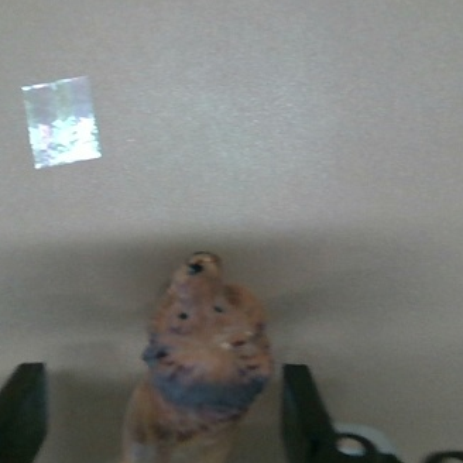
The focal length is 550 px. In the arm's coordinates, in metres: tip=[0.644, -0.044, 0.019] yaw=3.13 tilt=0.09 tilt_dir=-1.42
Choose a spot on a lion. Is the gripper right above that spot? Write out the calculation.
Lion: pixel (196, 380)
Spot straight below the gripper: (163, 388)
Gap right in the picture ≈ 0.011 m
Gap up in the picture ≈ 0.013 m
Picture right, in the arm's axes = (cos(yaw), sin(yaw)) = (cos(3.13), sin(3.13)) = (-1.000, 0.012)
Picture up, in the arm's axes = (-sin(yaw), cos(yaw)) = (-0.012, -1.000)
Move = gap right · picture right + gap up · picture up = 0.011 · (-1.000, 0.012) + 0.013 · (-0.012, -1.000) = (-0.011, -0.013) m
New position = tip + move = (0.644, -0.044) + (-0.011, -0.013) = (0.633, -0.057) m
Distance to move = √((-0.011)² + (-0.013)²) = 0.017 m
Lined up (within 0.02 m)? 0.017 < 0.02, so yes
